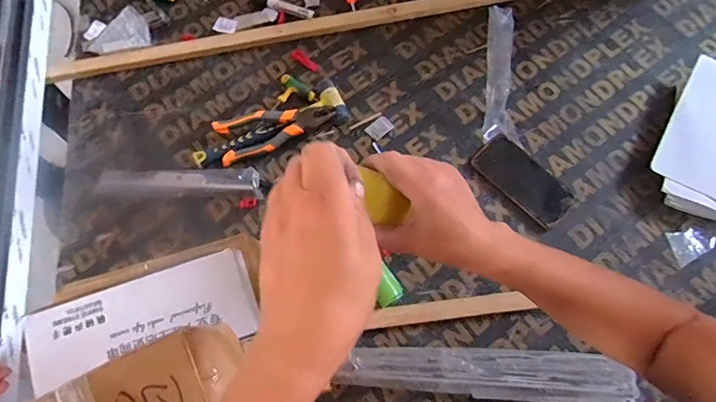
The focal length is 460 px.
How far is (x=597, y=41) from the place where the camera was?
807 mm

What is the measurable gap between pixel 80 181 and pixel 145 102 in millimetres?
169

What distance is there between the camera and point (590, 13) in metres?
0.83

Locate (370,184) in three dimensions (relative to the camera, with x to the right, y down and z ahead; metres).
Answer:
(0.011, -0.015, 0.409)

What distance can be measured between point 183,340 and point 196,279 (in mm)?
139

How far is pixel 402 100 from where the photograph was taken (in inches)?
30.63

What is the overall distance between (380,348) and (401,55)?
1.631 feet

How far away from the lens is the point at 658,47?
0.80m

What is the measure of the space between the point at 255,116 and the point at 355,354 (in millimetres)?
401

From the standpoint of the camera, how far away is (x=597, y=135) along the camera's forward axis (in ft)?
2.48

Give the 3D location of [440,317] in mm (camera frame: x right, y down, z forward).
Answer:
(119, 168, 657)

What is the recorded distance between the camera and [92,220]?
2.388ft

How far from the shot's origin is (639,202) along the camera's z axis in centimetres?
71.0

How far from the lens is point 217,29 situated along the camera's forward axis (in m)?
0.84

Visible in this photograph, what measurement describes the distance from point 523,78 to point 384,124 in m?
0.26

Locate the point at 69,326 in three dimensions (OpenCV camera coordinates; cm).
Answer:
(-29.0, 12.6, 45.9)

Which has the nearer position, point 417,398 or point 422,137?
point 417,398

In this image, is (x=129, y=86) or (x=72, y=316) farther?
(x=129, y=86)

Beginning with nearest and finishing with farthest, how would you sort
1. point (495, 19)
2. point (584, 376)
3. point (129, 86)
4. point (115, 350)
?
1. point (115, 350)
2. point (584, 376)
3. point (495, 19)
4. point (129, 86)

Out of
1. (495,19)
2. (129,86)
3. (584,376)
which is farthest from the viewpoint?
(129,86)

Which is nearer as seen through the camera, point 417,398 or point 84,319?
point 84,319

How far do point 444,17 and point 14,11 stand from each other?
75.5cm

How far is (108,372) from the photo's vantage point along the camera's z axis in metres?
0.33
